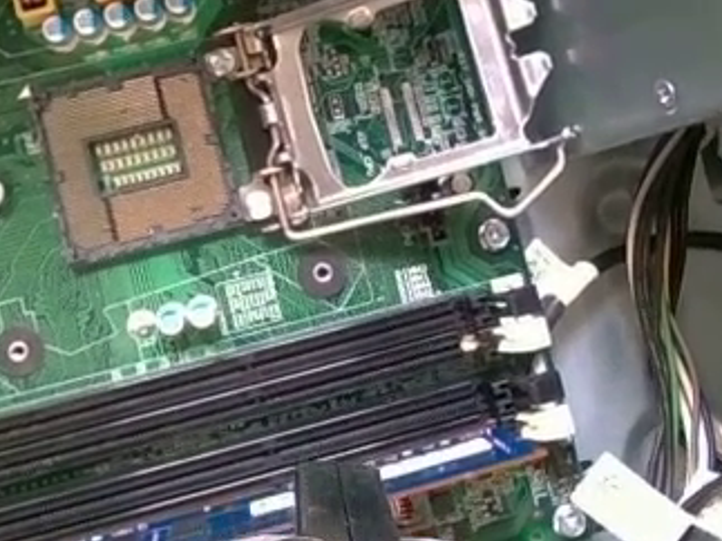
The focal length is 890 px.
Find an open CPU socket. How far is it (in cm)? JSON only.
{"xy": [128, 153], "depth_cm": 21.4}
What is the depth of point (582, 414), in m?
0.23
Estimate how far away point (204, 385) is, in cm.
20.8
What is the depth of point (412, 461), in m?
0.19
